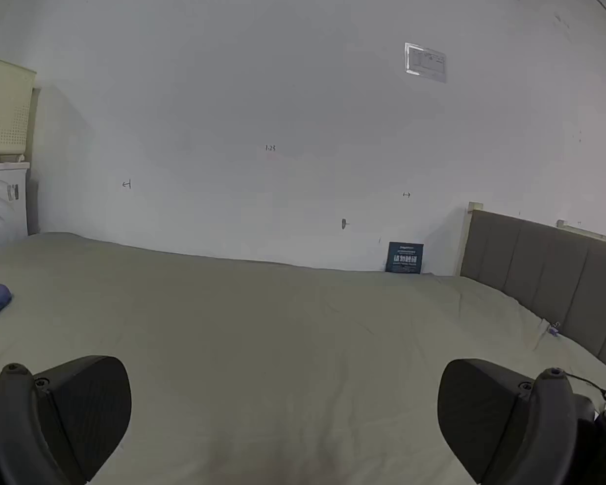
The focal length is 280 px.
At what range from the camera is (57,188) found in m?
1.031

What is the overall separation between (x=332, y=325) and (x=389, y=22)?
4.208ft

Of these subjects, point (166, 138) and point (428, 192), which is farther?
point (428, 192)

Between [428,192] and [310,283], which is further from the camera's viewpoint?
[428,192]

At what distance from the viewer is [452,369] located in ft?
0.280

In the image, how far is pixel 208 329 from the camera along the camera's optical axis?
56.2 centimetres

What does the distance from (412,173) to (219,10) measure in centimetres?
114.6

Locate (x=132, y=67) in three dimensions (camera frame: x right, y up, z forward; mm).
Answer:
(-776, 794, 941)

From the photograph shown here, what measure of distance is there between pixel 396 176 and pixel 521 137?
2.703 ft

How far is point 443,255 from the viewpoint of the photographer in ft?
4.028

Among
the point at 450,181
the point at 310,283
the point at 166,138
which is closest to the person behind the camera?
the point at 310,283

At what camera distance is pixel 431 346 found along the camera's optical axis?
577 mm

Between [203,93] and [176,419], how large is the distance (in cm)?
113.8

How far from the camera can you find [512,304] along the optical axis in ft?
2.428

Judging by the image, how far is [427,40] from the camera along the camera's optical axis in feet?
3.276

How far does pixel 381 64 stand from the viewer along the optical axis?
1.022 meters

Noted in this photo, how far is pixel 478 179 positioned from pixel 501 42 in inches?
32.48

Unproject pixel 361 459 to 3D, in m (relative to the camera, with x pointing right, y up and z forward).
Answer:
(0.082, -0.291, 0.297)

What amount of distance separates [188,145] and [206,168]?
5.15 inches

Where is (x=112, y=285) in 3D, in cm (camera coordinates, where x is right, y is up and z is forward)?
(-53.5, -13.0, 66.4)

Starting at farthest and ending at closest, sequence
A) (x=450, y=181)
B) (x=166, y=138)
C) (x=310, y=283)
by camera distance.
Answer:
1. (x=450, y=181)
2. (x=166, y=138)
3. (x=310, y=283)

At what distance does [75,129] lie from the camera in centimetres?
97.7

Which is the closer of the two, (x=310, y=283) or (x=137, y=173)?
(x=310, y=283)
